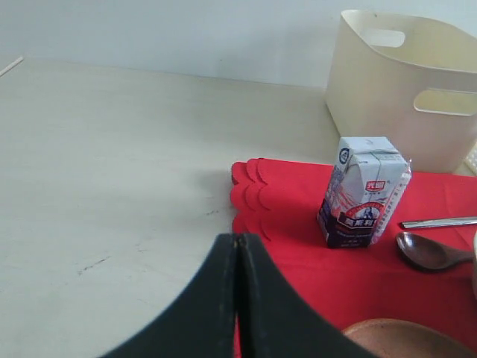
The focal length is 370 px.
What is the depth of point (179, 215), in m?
0.381
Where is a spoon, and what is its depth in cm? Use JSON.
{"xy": [428, 253], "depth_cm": 35.2}
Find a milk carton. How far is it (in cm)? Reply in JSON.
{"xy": [364, 190], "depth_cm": 30.3}
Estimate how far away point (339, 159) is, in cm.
32.8
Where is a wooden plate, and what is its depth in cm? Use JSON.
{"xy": [406, 339], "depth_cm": 27.7}
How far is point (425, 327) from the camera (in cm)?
28.2
